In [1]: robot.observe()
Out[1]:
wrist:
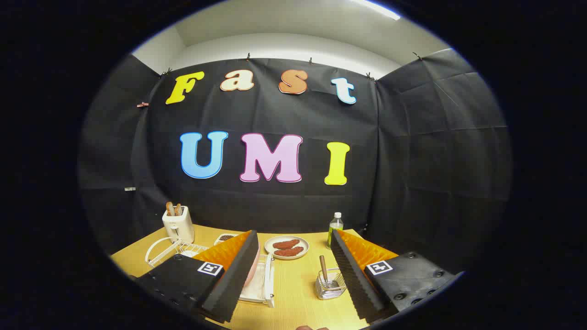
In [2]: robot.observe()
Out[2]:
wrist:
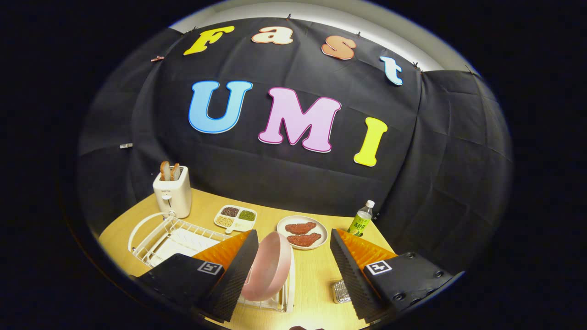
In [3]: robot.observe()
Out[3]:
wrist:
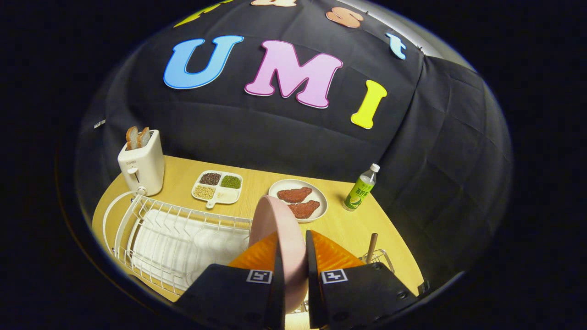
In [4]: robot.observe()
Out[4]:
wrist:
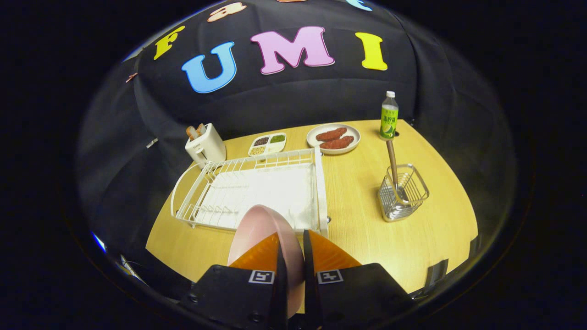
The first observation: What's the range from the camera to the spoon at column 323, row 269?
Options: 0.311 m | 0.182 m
0.311 m
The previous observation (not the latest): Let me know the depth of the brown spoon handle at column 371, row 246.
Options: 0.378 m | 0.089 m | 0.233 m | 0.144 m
0.233 m
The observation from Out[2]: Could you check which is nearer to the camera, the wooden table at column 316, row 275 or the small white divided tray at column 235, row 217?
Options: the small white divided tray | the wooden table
the wooden table
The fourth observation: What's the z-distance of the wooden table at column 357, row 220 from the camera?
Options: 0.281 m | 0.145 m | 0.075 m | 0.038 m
0.281 m
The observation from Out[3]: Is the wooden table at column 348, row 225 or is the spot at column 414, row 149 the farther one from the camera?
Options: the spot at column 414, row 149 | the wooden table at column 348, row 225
the spot at column 414, row 149
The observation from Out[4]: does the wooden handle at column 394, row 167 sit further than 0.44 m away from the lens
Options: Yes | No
No
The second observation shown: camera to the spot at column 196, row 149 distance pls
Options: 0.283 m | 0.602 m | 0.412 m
0.602 m
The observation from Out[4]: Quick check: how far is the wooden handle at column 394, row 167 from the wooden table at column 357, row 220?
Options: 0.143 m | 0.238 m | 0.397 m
0.143 m
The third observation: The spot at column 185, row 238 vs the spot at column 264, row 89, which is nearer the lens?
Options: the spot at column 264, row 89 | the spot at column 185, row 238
the spot at column 185, row 238
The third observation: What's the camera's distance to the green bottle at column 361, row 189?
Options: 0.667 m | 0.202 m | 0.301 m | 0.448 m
0.448 m
